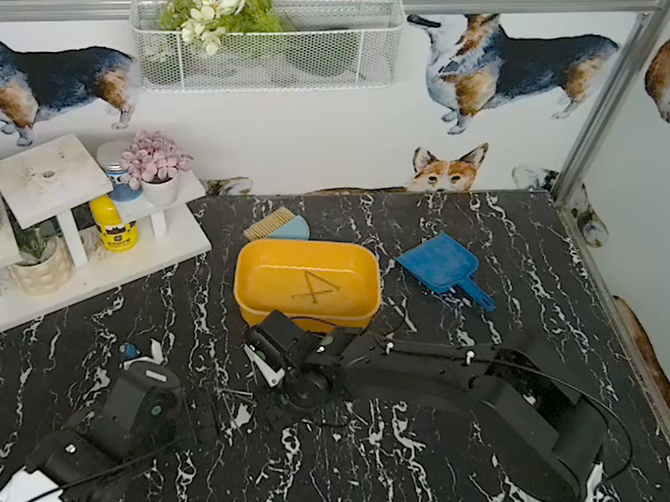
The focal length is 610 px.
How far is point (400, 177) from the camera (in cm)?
125.9
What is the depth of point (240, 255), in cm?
106.4
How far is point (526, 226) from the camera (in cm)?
119.8
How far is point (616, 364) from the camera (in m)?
1.003
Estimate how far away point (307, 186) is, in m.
1.266
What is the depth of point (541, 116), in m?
1.137
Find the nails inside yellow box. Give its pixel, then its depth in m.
(334, 285), 1.101 m
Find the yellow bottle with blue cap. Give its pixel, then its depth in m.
(117, 235), 1.095 m
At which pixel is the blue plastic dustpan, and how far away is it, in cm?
(443, 264), 113.4 cm
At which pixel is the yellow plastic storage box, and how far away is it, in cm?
(328, 285), 110.0 cm
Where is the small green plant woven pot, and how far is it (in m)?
(44, 263), 1.030 m
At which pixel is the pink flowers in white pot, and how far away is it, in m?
(152, 165), 0.929 m
